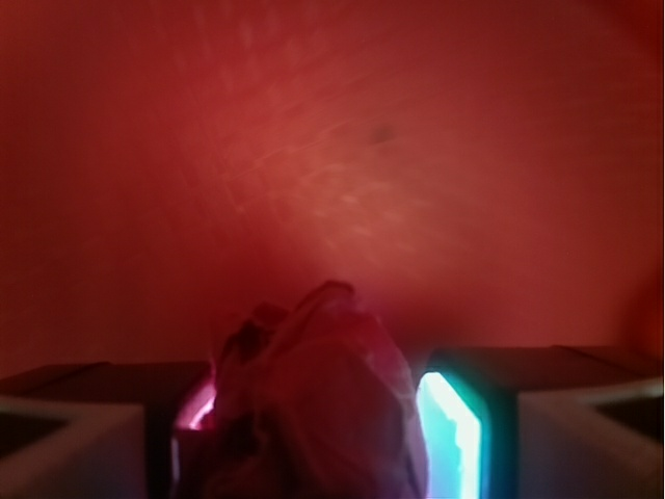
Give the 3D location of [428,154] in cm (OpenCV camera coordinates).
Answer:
(2.9, -2.6, 8.7)

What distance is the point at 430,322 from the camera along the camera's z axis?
92 millimetres

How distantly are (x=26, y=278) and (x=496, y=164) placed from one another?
0.13 meters

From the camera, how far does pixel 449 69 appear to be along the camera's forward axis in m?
0.09

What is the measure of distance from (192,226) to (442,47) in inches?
3.11

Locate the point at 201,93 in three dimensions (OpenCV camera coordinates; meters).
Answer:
(-0.029, -0.041, 0.084)

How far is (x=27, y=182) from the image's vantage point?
0.08 m

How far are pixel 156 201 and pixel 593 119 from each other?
12.2cm

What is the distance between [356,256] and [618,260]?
79mm

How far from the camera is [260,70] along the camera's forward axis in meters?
0.08

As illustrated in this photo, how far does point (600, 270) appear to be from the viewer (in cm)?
9.4

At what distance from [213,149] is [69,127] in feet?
0.12

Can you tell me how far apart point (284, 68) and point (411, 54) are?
0.03 meters

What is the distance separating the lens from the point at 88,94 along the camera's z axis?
0.08m

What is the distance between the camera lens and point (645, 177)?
0.09 metres

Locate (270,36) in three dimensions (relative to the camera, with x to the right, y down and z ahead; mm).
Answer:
(-11, -54, 83)

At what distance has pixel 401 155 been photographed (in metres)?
0.09

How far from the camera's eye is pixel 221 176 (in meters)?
0.09
